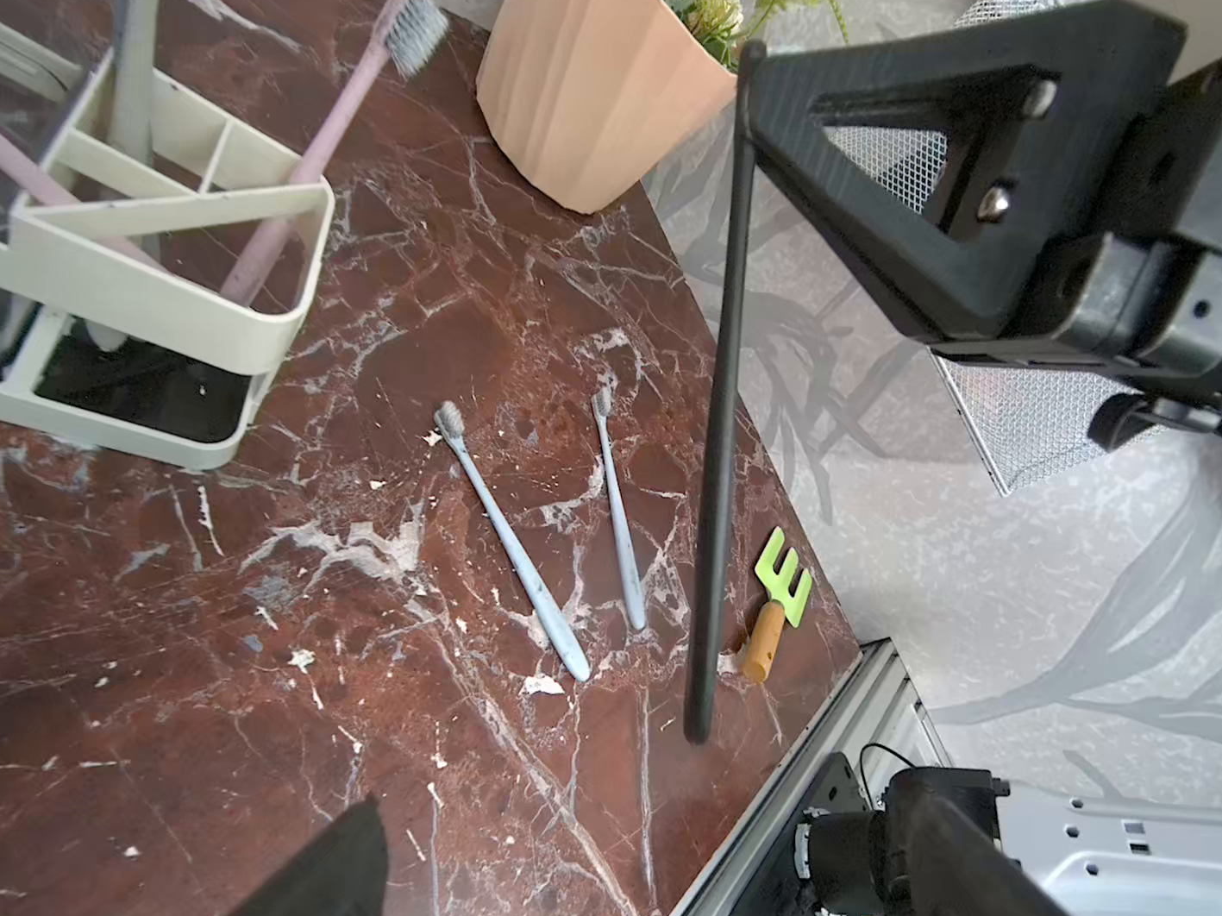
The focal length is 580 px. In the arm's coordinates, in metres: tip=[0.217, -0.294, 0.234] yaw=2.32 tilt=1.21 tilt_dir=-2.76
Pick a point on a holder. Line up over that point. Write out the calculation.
Holder: at (179, 318)
Going straight down, the gripper lands at: (256, 883)
Offset right in the image ≈ -0.098 m
Offset up in the image ≈ 0.143 m
Image right, in the arm's axes = (cos(yaw), sin(yaw)) = (cos(2.32), sin(2.32)) = (-0.681, 0.732)
Image up, in the arm's axes = (-sin(yaw), cos(yaw)) = (-0.732, -0.681)
Move = offset right × image right + offset up × image up = -0.098 × (-0.681, 0.732) + 0.143 × (-0.732, -0.681) = (-0.038, -0.169) m
Goal = tip + move = (0.217, -0.294) + (-0.038, -0.169) = (0.179, -0.463) m
Length of the move = √((-0.038)² + (-0.169)²) = 0.173 m
Lined up already (within 0.02 m)? 0.173 ≥ 0.02, so no
